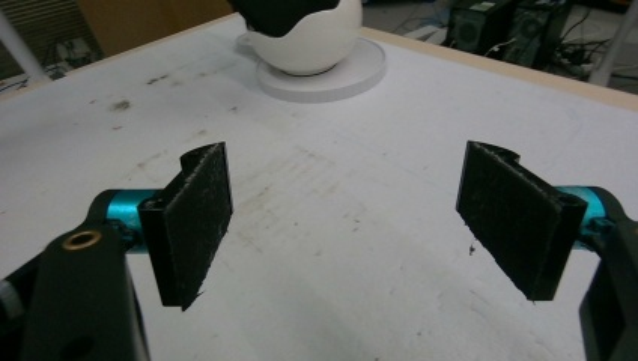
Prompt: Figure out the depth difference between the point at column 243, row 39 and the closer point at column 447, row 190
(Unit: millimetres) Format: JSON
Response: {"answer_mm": 249}

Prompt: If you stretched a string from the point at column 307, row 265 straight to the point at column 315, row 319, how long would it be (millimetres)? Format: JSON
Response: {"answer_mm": 37}

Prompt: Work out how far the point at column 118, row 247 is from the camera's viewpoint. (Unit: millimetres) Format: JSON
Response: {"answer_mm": 67}

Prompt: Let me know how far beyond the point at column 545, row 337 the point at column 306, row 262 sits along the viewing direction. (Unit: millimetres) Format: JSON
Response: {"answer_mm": 51}

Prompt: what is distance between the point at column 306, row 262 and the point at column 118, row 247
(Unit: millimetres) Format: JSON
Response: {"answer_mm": 161}

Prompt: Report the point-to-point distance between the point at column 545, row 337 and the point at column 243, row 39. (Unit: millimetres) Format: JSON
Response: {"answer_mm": 503}

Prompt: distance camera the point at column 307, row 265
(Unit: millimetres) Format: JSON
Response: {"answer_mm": 216}

